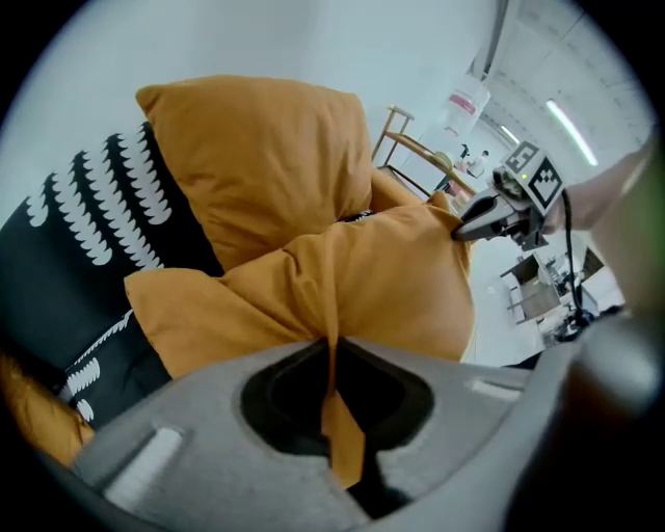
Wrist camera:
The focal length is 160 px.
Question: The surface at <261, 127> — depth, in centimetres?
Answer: about 15.0 centimetres

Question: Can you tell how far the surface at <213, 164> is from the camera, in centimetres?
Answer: about 14.9 centimetres

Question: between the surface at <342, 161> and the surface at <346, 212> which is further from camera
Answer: the surface at <346, 212>

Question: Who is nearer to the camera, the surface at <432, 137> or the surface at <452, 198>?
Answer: the surface at <432, 137>

